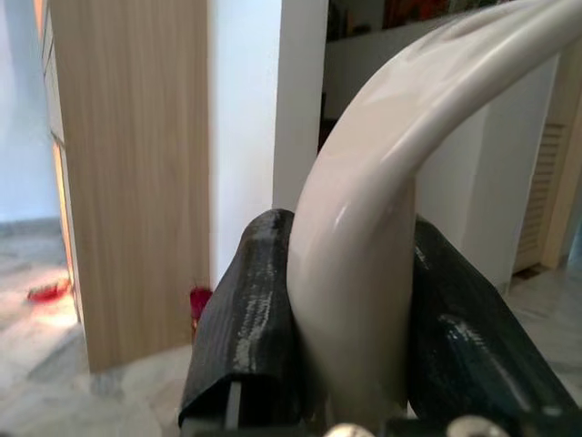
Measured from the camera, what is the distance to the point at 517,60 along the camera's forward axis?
0.233 feet

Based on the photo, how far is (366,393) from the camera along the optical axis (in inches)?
2.40

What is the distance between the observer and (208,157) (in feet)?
4.217

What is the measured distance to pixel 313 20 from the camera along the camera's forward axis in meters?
0.914

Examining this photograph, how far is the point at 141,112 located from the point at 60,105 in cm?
21.1

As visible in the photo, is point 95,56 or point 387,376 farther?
point 95,56

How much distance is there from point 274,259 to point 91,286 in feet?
4.191

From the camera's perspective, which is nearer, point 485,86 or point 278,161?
point 485,86

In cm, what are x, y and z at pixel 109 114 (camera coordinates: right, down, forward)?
(-54.0, -28.8, 108.3)

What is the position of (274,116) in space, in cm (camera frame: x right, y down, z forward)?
(-4.7, -24.4, 93.7)

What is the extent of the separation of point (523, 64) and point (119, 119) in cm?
119.9

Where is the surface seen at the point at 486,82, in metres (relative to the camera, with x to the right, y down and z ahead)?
(0.038, -0.025, 0.072)

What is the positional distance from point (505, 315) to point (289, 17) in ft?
3.178

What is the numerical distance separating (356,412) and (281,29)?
954 mm

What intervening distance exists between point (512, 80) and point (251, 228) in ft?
0.198

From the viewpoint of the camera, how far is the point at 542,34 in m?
0.071

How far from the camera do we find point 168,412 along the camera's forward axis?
3.504 ft

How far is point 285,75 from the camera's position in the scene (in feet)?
2.987

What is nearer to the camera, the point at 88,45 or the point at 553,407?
the point at 553,407

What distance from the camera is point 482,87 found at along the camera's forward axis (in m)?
0.072

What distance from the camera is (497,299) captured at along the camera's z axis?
6.2cm
